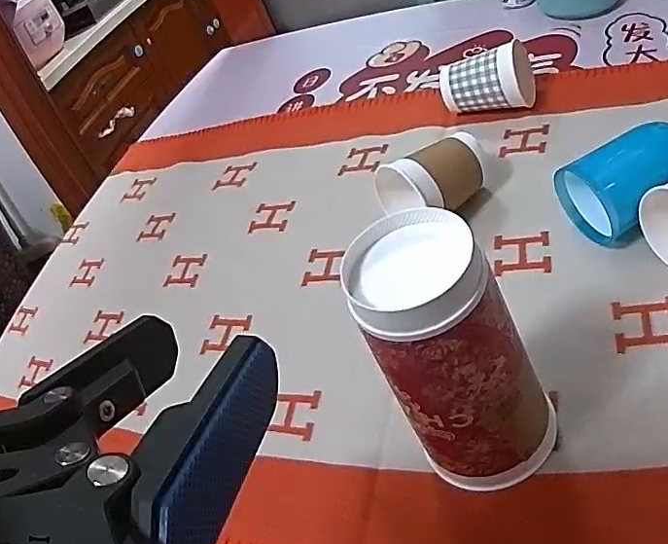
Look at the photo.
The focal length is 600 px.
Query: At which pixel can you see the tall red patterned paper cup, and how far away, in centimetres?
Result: (459, 363), 27.1cm
